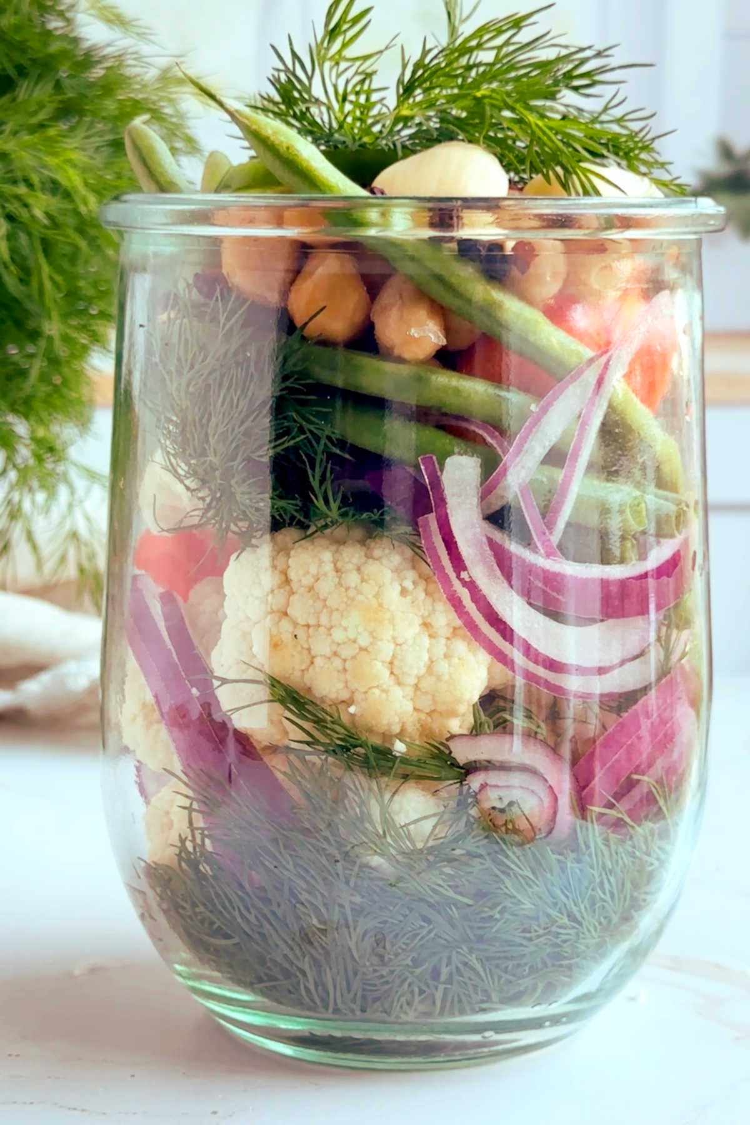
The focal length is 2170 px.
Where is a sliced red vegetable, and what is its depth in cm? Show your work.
Location: (498, 642)
Edge pixels: (419, 532), (617, 694)
Apparent span = √((617 - 419)² + (694 - 532)²) = 256 px
True span ≈ 4.2 cm
Distance = focal length · true span / apparent span = 2170 · 4.2 / 256 = 35.6 cm
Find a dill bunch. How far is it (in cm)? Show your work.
Location: (400, 905)
Edge pixels: (149, 891), (665, 905)
Apparent span = √((665 - 149)² + (905 - 891)²) = 516 px
True span ≈ 8.8 cm
Distance = focal length · true span / apparent span = 2170 · 8.8 / 516 = 37.0 cm
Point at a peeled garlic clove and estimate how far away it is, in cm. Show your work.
Location: (445, 174)
Edge pixels: (375, 177), (505, 171)
Apparent span = √((505 - 375)² + (177 - 171)²) = 130 px
True span ≈ 2.2 cm
Distance = focal length · true span / apparent span = 2170 · 2.2 / 130 = 36.7 cm
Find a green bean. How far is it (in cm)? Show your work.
Location: (461, 288)
Edge pixels: (191, 79), (680, 464)
Apparent span = √((680 - 191)² + (464 - 79)²) = 622 px
True span ≈ 10.2 cm
Distance = focal length · true span / apparent span = 2170 · 10.2 / 622 = 35.6 cm
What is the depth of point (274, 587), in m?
0.36
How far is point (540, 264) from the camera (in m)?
0.35
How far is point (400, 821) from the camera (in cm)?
35.7
